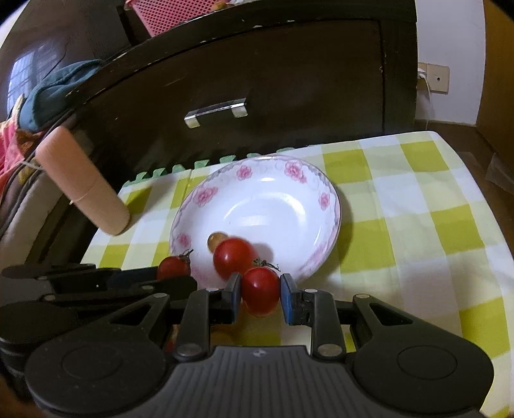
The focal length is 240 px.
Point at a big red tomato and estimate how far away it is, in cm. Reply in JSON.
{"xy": [233, 257], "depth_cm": 20.3}
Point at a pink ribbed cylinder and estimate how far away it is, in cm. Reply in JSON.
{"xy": [84, 190], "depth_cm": 25.3}
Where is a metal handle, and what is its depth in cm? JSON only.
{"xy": [239, 110], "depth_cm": 28.0}
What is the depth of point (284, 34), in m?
0.207
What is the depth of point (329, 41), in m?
0.203
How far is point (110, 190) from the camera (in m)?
0.297
